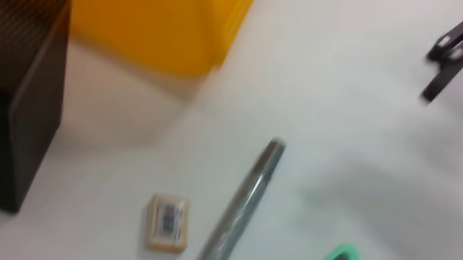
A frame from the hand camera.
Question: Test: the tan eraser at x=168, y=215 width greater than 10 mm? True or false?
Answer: true

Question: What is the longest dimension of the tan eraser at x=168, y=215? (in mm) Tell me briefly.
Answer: Somewhere around 35 mm.

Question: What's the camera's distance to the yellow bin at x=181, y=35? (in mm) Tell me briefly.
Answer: 313 mm or so.

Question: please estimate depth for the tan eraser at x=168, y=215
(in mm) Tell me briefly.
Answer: It's about 297 mm away.

